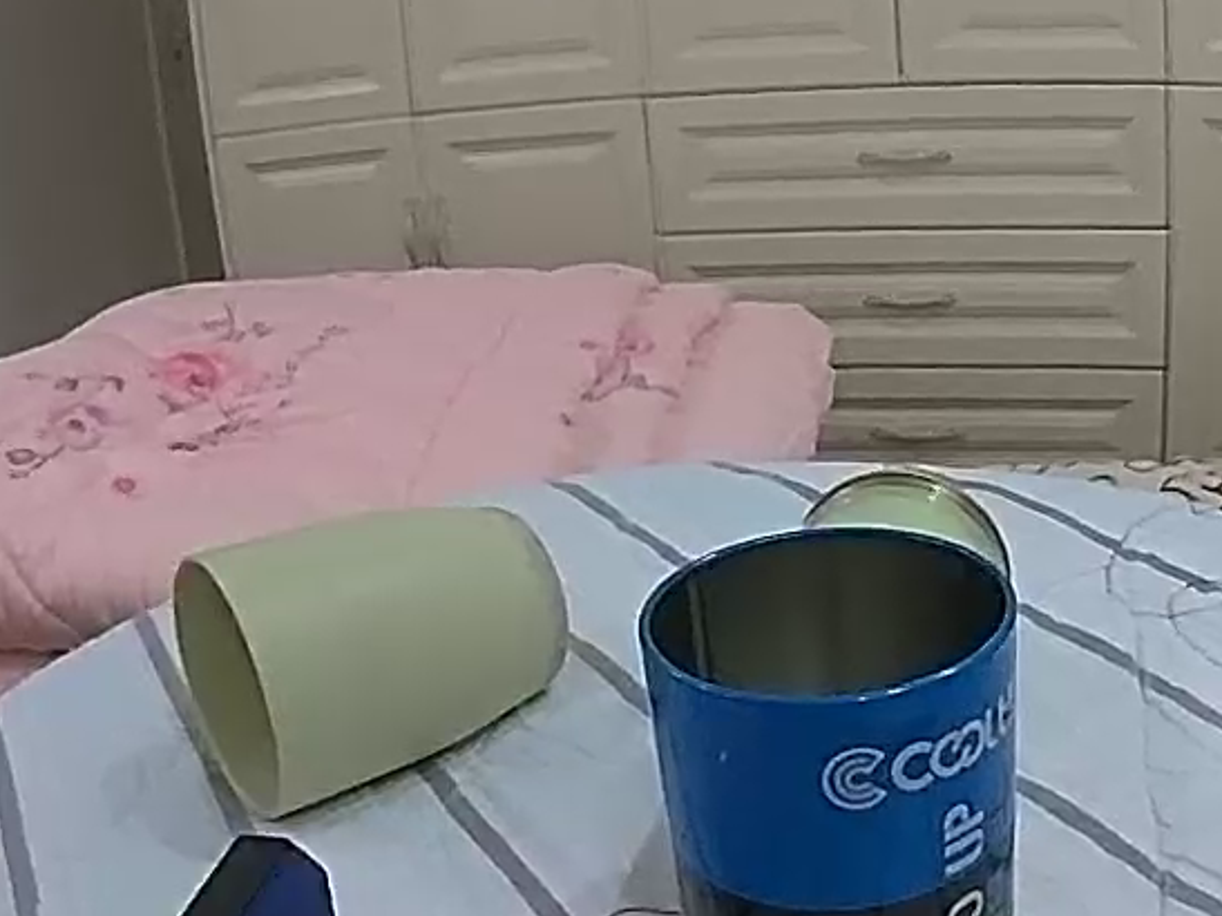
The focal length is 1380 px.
To tow the green cup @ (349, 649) toward the nearer side edge of the picture, do you pull it left? Answer: yes
Which vertical edge of the frame is the closest one to the green cup, right or left? Answer: left
